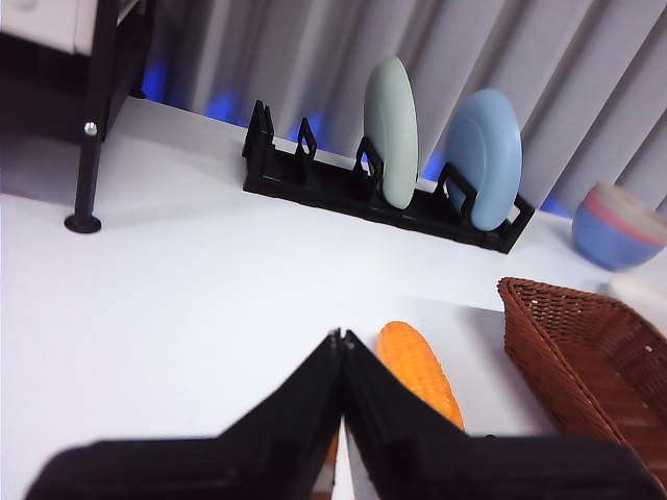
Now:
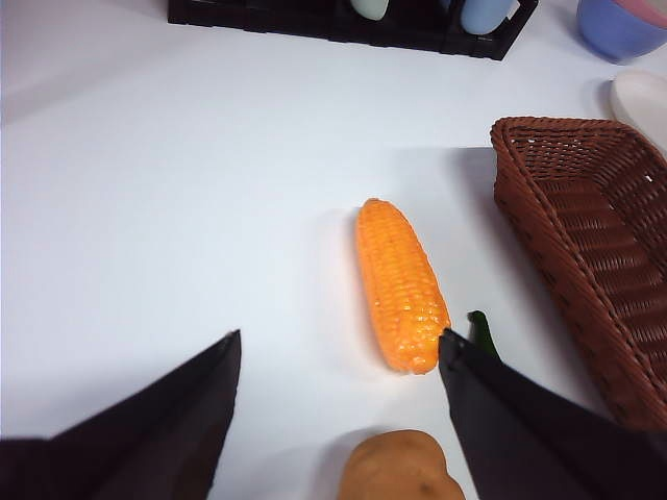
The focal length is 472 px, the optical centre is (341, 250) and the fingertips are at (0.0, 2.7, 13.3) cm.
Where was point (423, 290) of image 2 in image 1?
[437, 387]
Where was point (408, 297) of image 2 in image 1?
[423, 390]
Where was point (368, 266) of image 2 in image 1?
[387, 365]
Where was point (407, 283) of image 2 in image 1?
[423, 379]
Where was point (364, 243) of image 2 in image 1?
[384, 349]
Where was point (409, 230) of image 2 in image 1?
[425, 343]
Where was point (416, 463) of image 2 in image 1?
out of view
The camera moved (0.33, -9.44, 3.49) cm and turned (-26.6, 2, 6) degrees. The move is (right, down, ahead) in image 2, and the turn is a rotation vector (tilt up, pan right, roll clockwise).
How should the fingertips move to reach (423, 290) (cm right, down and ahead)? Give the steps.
Match in image 1: (437, 387)
Lens distortion: small
With the camera's turn undone = (437, 387) rotated by (26.6, -2, -6) degrees = (420, 154)
Parallax in y = 154 - 290 = -136 px
Pixels from centre = 154 - 250 = -96 px
Depth = (focal length * move down - pixels from centre * move ahead) / parallax = (472 * (-9.44) - (-96) * 3.49) / (-136) = (-4455.68 - (-335.04)) / (-136) = -4120.64 / (-136) = 30.3 cm
Right of the camera = (x - centre x) * depth / focal length = (423 - 341) * 30.3 / 472 = 5.3 cm
Down from the camera = (y - centre y) * depth / focal length = (290 - 250) * 30.3 / 472 = 2.6 cm
From the fingertips = (right, down, depth) - fingertips = (5.3, 2.6, 30.3) - (0.0, 2.7, 13.3) = (5.3, -0.1, 17.0) cm
Between the fingers? no
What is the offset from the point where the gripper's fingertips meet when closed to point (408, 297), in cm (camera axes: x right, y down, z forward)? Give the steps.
Match in image 1: (423, 390)
Lens distortion: small
With the camera's turn undone = (423, 390) rotated by (26.6, -2, -6) degrees = (407, 158)
Parallax in y = 158 - 297 = -139 px
Pixels from centre = 158 - 250 = -92 px
Depth = (focal length * move down - pixels from centre * move ahead) / parallax = (472 * (-9.44) - (-92) * 3.49) / (-139) = (-4455.68 - (-321.08)) / (-139) = -4134.6 / (-139) = 29.7 cm
Right of the camera = (x - centre x) * depth / focal length = (408 - 341) * 29.7 / 472 = 4.2 cm
Down from the camera = (y - centre y) * depth / focal length = (297 - 250) * 29.7 / 472 = 3.0 cm
From the fingertips = (right, down, depth) - fingertips = (4.2, 3.0, 29.7) - (0.0, 2.7, 13.3) = (4.2, 0.3, 16.4) cm
Between the fingers? no
